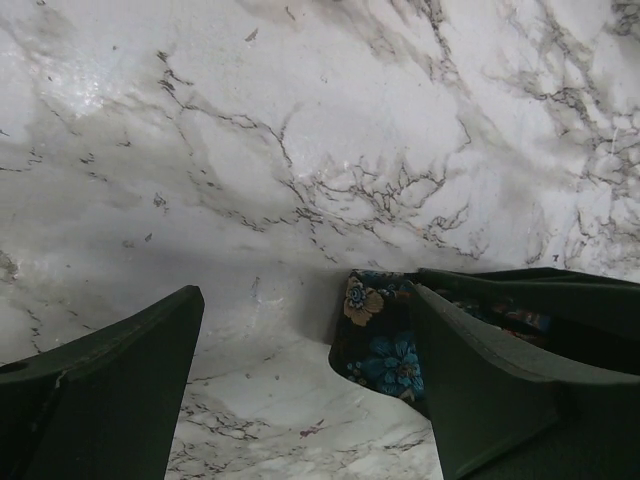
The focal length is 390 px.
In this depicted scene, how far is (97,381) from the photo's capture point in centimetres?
8.1

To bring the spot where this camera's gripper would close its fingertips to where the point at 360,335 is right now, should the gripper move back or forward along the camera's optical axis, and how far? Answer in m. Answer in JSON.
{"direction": "forward", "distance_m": 0.030}

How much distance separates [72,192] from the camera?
13.9 cm

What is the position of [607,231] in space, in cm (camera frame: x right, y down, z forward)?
(21.5, -1.0, 29.3)

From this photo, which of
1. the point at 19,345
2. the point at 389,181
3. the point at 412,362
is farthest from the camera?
the point at 389,181

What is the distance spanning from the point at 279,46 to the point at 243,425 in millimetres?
172

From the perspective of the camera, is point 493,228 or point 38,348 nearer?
point 38,348

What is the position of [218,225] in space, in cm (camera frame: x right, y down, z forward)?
(-4.4, -0.8, 16.4)

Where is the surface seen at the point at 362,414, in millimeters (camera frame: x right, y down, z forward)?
(22, 95, 219)

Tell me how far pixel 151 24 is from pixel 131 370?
0.394ft

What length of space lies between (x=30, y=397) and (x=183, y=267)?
100mm

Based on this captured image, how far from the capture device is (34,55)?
0.417ft

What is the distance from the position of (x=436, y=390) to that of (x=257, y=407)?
0.337ft

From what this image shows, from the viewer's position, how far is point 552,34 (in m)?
0.229

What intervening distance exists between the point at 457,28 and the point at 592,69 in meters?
0.118

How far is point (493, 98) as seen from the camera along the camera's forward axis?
0.715 ft

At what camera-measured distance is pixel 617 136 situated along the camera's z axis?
10.87 inches

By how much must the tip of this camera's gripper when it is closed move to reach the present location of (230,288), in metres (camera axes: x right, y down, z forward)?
(-0.034, 0.000, 0.022)

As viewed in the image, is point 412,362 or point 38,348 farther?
point 412,362

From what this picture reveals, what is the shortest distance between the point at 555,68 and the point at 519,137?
0.162 ft

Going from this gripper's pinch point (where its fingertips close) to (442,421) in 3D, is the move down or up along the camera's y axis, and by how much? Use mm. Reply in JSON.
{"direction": "down", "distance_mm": 32}

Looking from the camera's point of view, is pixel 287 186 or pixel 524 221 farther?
pixel 524 221

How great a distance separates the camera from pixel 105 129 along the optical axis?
140 millimetres

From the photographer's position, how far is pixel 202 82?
15.1cm

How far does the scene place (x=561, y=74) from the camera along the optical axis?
23.9 cm

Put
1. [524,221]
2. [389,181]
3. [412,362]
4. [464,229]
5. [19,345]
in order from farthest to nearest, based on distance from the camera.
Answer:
[524,221]
[464,229]
[389,181]
[412,362]
[19,345]

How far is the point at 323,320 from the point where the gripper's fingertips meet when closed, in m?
0.051
